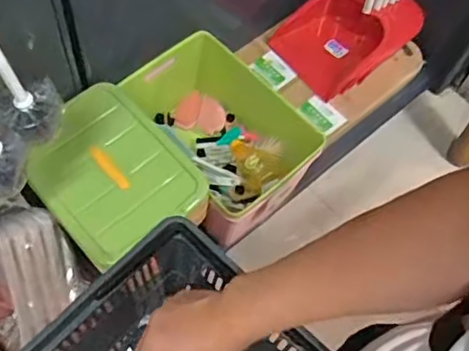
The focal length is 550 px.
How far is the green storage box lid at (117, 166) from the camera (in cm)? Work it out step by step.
Endpoints: (86, 89), (198, 224)
Real size: about 35.6 cm
Size in the image = sqrt((198 - 86)^2 + (224 - 89)^2) = 175 px
Distance = focal length * real size / size in the image = 550 * 35.6 / 175 = 111.9 cm
